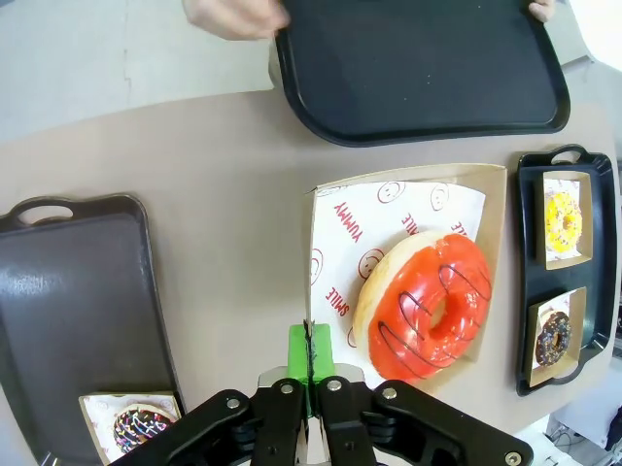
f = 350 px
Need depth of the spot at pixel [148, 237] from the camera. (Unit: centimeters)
roughly 35.5 centimeters
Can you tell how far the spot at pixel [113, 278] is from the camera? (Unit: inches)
roughly 14.4 inches
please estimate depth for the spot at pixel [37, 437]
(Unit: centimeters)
roughly 34.9 centimeters
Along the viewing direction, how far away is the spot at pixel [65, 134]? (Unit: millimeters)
roughly 344 millimeters
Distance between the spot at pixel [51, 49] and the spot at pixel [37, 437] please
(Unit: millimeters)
roughly 1373 millimeters
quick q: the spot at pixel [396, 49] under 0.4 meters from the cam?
yes
